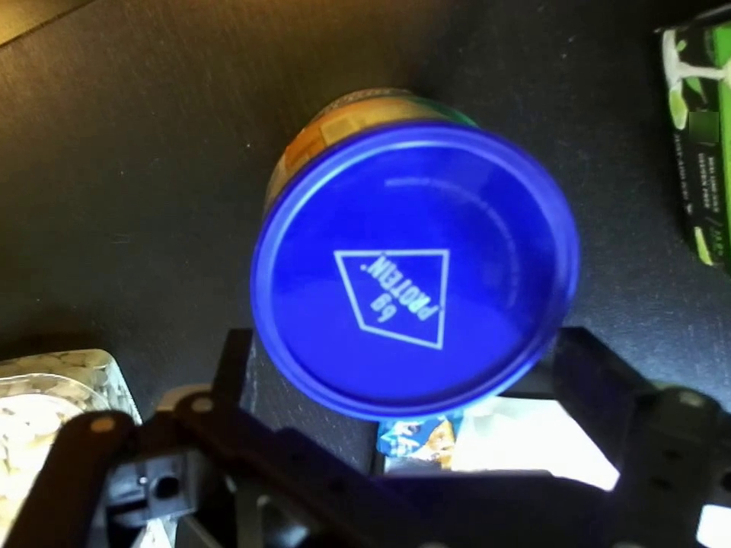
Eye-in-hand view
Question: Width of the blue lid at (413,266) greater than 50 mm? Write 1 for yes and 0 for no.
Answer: 1

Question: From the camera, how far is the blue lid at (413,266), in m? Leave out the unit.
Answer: 0.152

